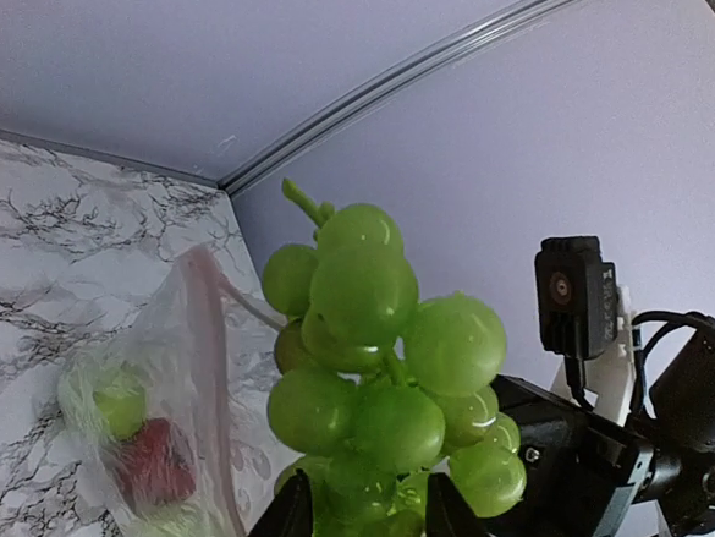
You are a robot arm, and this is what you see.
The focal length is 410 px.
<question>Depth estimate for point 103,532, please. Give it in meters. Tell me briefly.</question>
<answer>The camera sees point 103,532 at a depth of 0.255 meters.</answer>
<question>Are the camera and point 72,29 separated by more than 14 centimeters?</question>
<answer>Yes</answer>
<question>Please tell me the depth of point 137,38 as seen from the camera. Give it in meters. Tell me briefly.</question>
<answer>The estimated depth of point 137,38 from the camera is 0.347 meters.</answer>
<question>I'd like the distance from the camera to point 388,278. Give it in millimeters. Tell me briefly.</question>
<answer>Point 388,278 has a depth from the camera of 85 millimeters.</answer>
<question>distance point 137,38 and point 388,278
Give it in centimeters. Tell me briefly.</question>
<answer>The straight-line distance between point 137,38 and point 388,278 is 43.0 centimeters.</answer>
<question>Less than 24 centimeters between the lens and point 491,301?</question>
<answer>No</answer>
